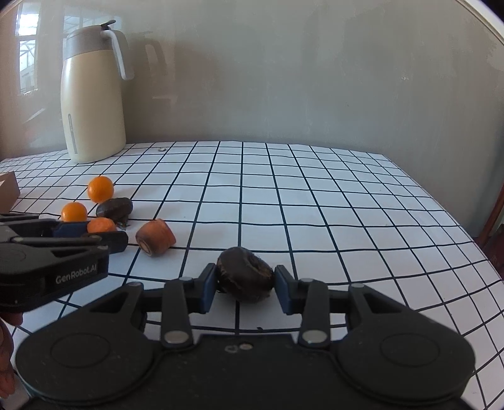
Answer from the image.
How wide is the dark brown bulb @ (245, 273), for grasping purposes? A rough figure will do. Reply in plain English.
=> To fit around the dark brown bulb @ (245, 273), the fingers should spread 4 cm.
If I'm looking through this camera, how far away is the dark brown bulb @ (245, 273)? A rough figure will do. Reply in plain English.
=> The distance from the camera to the dark brown bulb @ (245, 273) is 13 cm.
